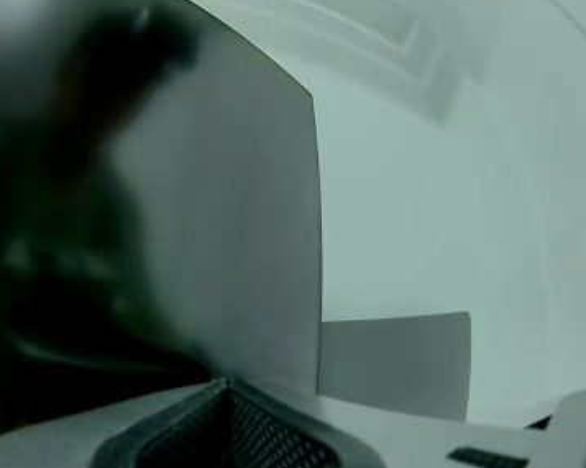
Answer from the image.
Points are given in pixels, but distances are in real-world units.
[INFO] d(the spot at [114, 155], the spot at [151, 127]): 0.025 meters.
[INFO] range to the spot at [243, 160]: 0.143 meters.
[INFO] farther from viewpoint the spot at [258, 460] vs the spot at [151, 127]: The spot at [151, 127].
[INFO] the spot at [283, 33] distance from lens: 0.528 meters.
